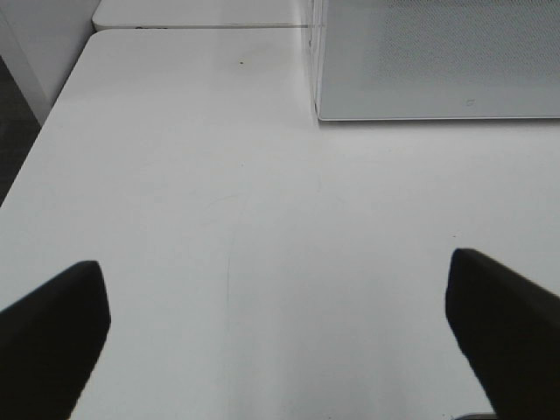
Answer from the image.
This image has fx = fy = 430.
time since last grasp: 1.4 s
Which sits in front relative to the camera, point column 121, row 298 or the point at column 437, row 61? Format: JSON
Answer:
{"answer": "point column 121, row 298"}
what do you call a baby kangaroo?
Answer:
a joey
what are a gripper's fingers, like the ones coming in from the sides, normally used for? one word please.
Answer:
grasping
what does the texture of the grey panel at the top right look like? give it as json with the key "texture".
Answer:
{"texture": "finely speckled"}
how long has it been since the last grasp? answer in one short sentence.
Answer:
it's been 1.4 s since the last grasp.
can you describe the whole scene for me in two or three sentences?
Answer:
a big pale, mostly empty flat surface fills most of the view, with a grey panel at the top right and a white one at the top left. two dark rounded shapes poke in from the lower left and right sides. there's also a darker gap along the upper left edge.
